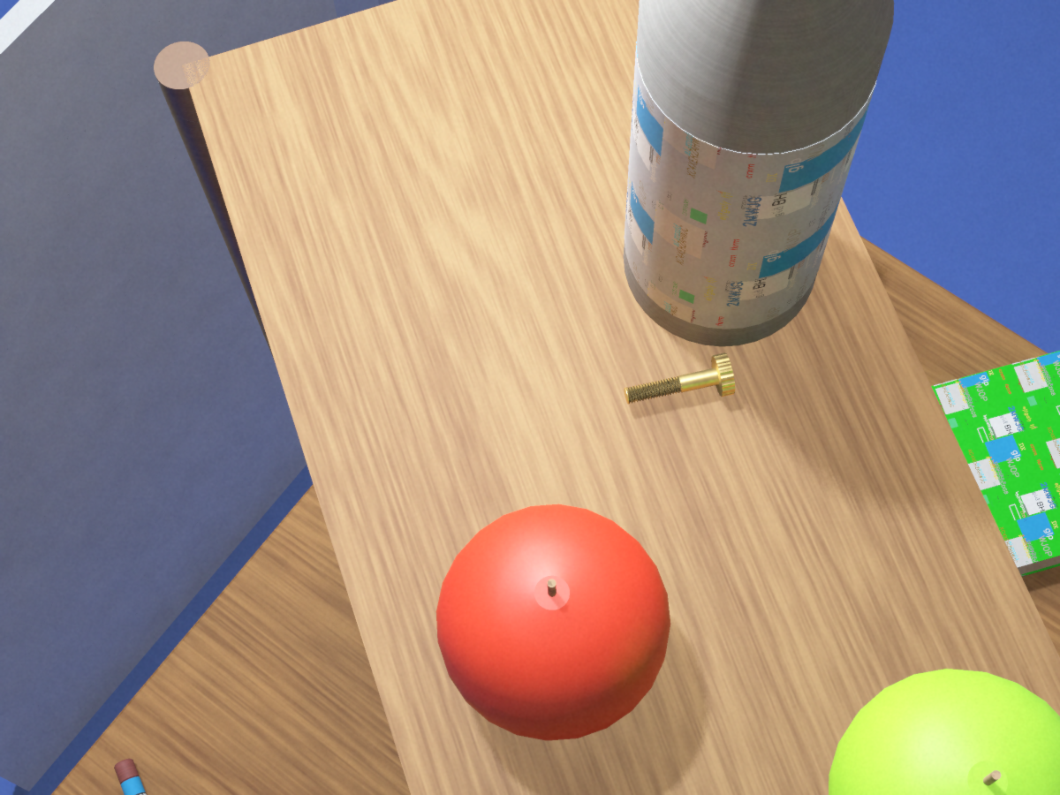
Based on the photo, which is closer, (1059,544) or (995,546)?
(995,546)

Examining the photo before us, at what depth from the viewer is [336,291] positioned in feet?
1.942

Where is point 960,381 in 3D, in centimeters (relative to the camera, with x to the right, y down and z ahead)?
(29.5, -1.1, 115.1)

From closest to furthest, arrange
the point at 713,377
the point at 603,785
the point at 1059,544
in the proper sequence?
the point at 603,785
the point at 713,377
the point at 1059,544

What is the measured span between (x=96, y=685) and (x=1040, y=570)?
126.0 cm

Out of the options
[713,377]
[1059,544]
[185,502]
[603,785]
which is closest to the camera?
[603,785]

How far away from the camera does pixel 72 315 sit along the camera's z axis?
57.77 inches

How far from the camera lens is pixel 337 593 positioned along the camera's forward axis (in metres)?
1.140

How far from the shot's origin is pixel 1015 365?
1.154 metres

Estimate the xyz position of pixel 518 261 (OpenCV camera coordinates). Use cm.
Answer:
(-0.4, -4.8, 59.4)

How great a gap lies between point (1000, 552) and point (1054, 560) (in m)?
0.606

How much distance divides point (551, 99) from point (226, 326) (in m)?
1.167

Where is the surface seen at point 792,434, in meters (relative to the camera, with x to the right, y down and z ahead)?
(0.089, 0.012, 0.568)

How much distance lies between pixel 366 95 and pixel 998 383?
0.659 metres

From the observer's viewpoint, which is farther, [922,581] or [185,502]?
[185,502]

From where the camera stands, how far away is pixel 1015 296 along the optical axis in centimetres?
225.1

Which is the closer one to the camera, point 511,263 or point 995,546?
point 995,546

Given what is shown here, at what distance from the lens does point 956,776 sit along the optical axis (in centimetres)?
45.6

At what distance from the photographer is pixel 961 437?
1136 mm

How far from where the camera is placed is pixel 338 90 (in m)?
0.623

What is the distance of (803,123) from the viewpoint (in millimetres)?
446

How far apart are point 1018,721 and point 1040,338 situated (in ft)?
6.072

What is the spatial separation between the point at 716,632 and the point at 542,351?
11.4 cm
